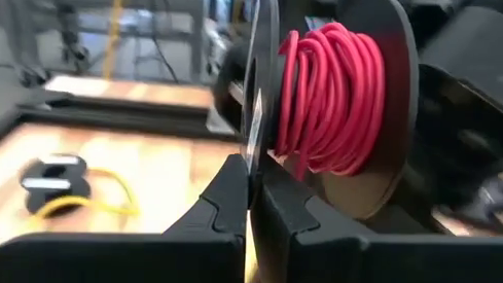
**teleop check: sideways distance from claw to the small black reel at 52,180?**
Left 18 cm.

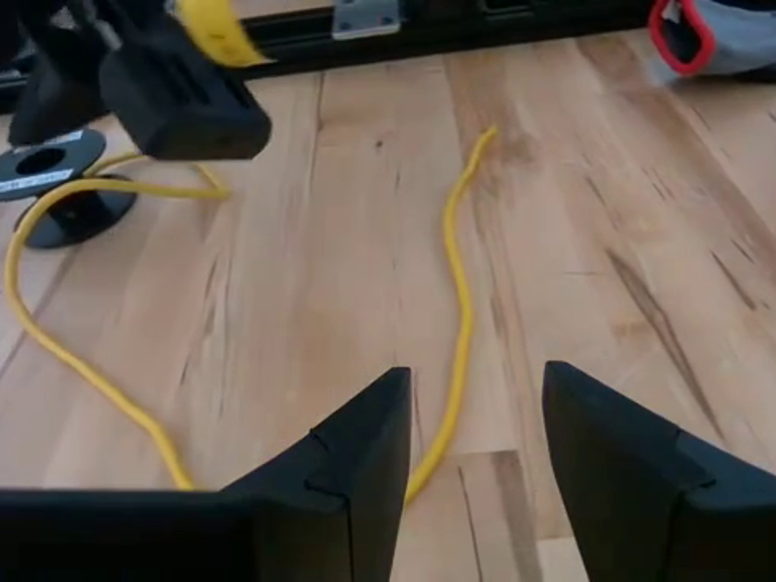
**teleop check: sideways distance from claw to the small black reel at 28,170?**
Left 23 cm.

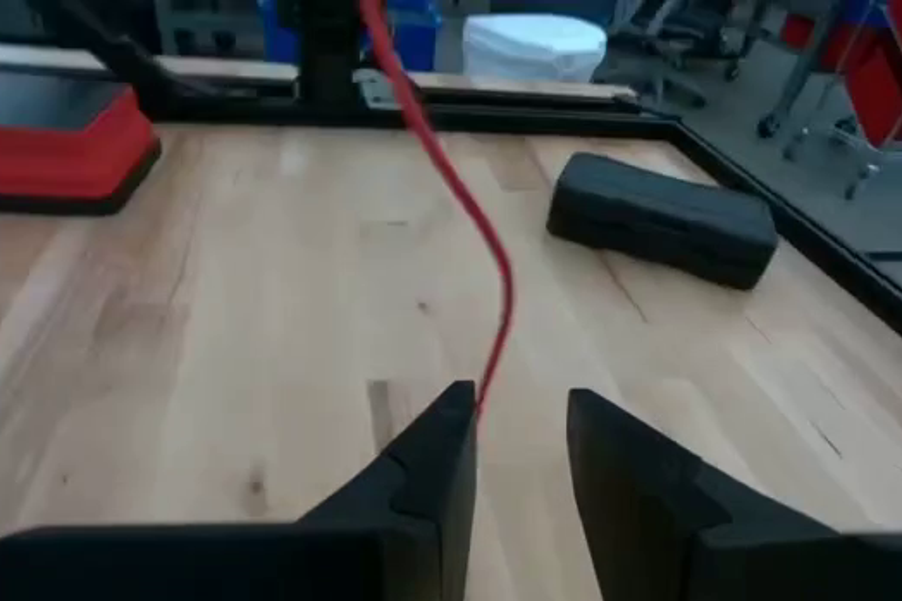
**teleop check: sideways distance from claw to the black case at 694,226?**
Right 14 cm.

